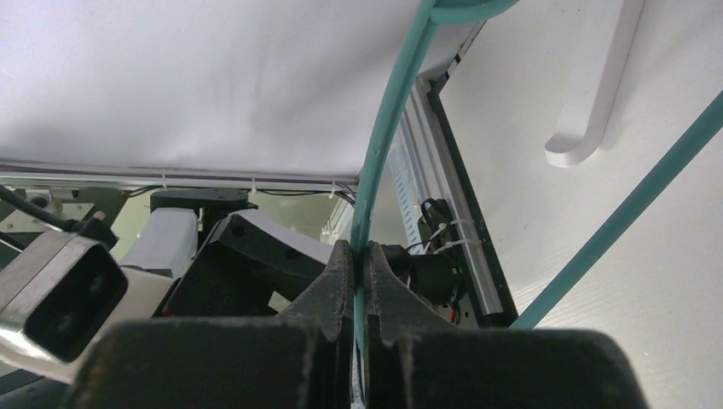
depth to the spot at [704, 29] (cm): 22.2
the spot at [674, 293] camera range (cm): 23.4
camera-to-spot at [3, 159] distance (cm): 59.4
